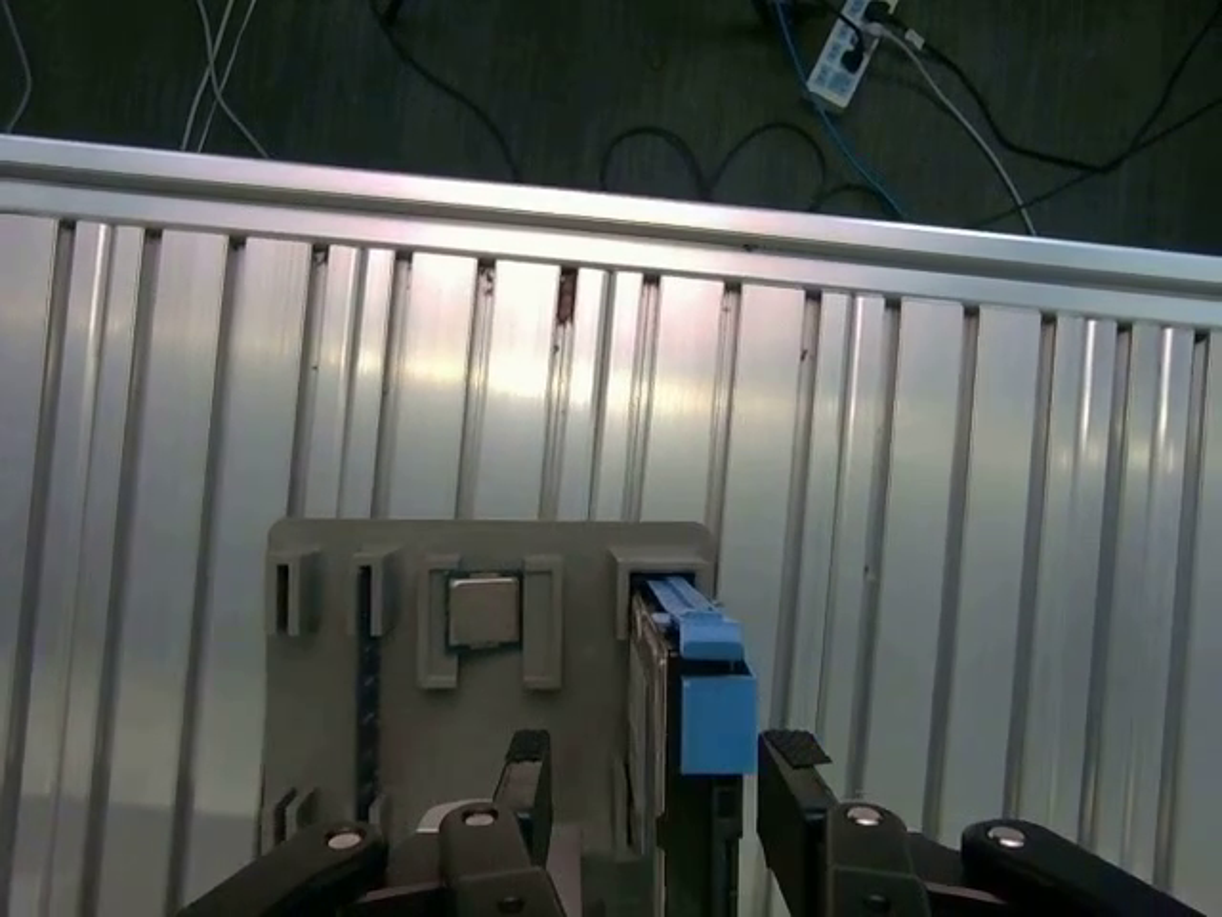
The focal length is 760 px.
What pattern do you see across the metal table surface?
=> The surface has long parallel grooves running along it.
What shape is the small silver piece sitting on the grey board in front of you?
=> It is roughly square.
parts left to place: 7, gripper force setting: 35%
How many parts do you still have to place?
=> I have 7 parts left to place.
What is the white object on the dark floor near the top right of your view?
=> It is a power strip with cables plugged into it.
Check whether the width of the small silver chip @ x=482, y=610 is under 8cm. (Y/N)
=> Y
